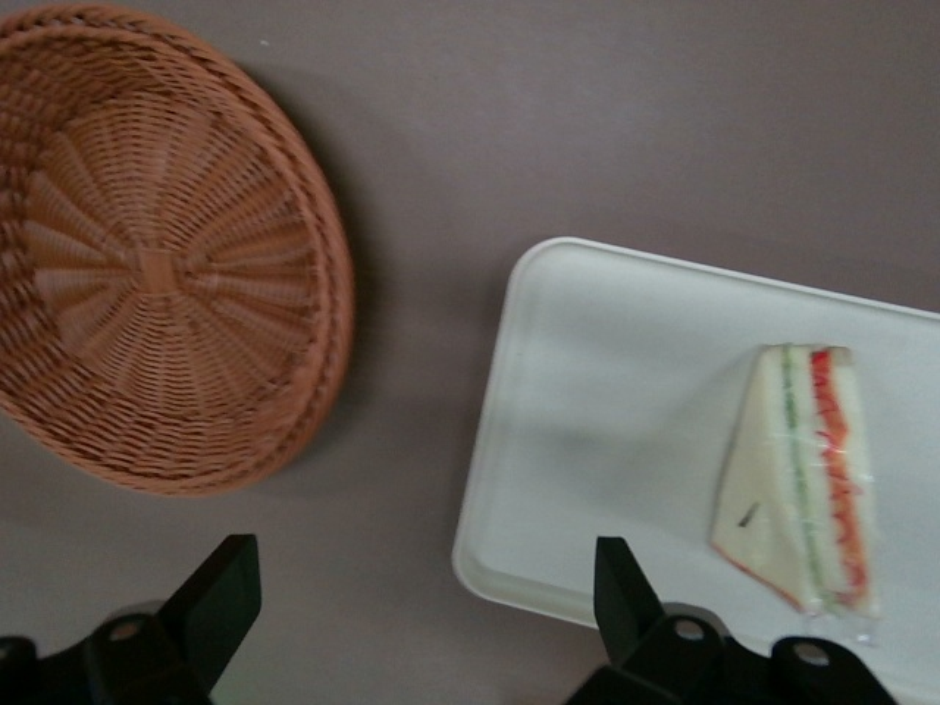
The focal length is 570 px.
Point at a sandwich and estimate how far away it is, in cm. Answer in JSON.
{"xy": [801, 476], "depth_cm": 29.6}
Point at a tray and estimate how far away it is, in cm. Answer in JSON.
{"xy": [588, 382], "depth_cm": 36.6}
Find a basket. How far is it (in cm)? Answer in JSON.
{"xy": [163, 281], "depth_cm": 38.2}
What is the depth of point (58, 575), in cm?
50.0
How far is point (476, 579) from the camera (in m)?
0.418
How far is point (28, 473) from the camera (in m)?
0.471
